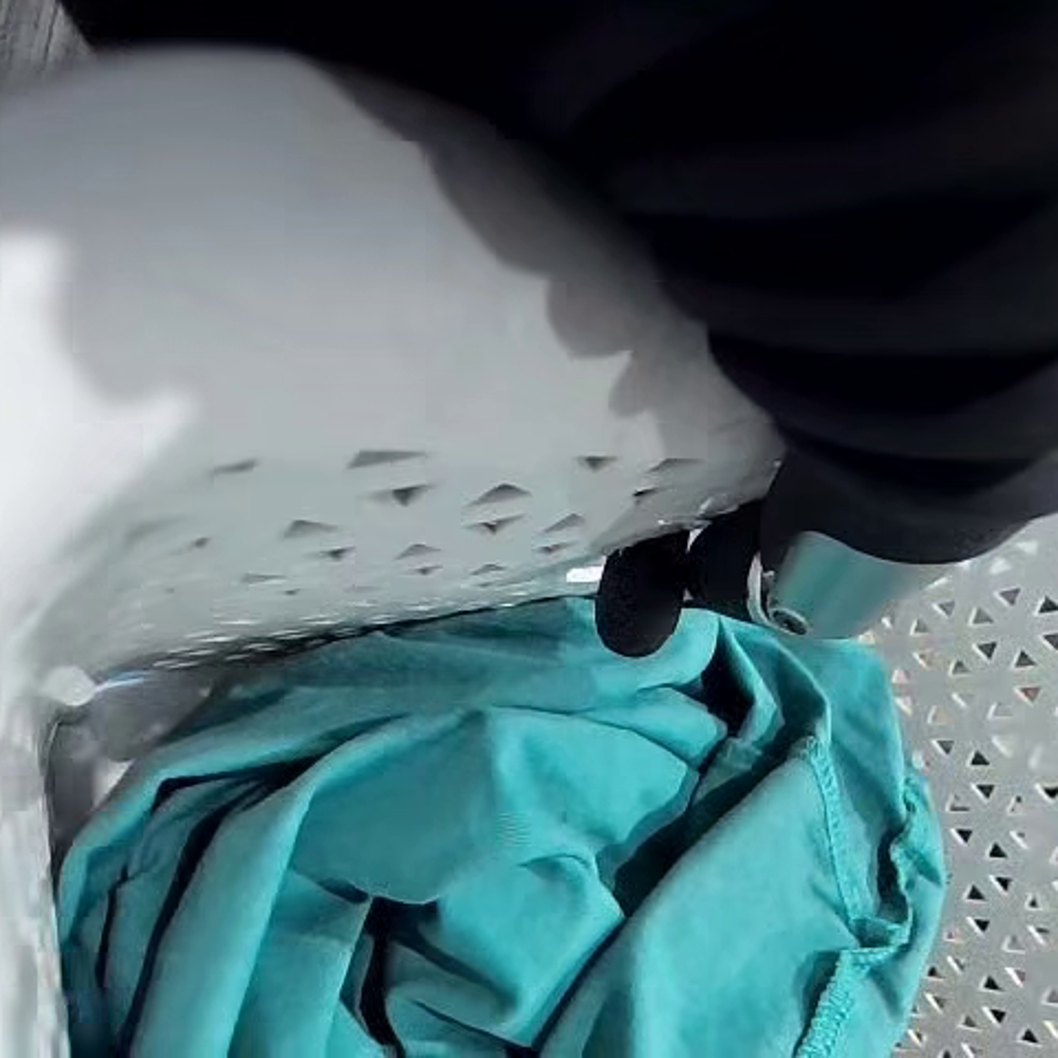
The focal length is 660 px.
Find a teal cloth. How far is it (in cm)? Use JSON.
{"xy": [523, 882], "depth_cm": 13.8}
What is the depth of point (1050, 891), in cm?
19.3
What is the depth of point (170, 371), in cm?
4.8
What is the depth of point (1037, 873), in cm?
19.5
